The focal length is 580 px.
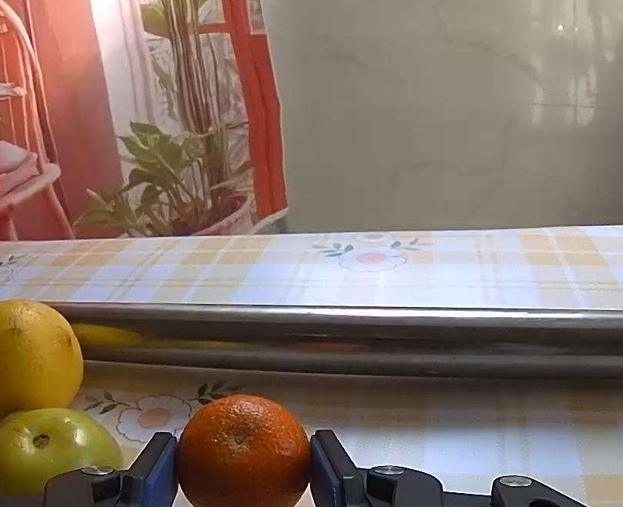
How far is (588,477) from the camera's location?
170 mm

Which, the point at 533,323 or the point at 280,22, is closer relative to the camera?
the point at 533,323

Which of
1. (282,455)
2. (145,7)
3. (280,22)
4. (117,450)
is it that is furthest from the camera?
(280,22)

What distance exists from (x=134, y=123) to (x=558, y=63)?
0.909 m

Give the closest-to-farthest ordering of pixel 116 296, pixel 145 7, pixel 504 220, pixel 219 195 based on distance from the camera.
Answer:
pixel 116 296 < pixel 145 7 < pixel 219 195 < pixel 504 220

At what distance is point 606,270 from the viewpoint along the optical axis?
30.1cm

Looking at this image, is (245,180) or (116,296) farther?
(245,180)

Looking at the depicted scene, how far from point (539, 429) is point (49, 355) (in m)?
0.188

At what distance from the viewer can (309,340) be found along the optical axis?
228 mm

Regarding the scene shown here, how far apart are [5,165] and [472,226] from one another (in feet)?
3.342

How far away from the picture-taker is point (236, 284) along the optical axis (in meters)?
0.324

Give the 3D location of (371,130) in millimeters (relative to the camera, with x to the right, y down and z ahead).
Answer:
(138, -277, 1286)

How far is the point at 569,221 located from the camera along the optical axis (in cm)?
130.4

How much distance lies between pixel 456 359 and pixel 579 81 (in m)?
1.189

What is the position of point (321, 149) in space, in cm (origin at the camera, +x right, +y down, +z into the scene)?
(2.4, -23.8, 131.4)

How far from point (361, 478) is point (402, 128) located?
4.041 feet

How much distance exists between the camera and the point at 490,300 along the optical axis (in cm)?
28.2

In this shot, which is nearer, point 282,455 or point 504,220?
point 282,455

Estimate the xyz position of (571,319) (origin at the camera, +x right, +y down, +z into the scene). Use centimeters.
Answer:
(10.0, 2.3, 20.6)

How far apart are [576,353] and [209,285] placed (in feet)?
0.667

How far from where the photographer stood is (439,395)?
0.219 metres

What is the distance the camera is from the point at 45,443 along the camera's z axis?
0.153m

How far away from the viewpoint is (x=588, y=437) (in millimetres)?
187
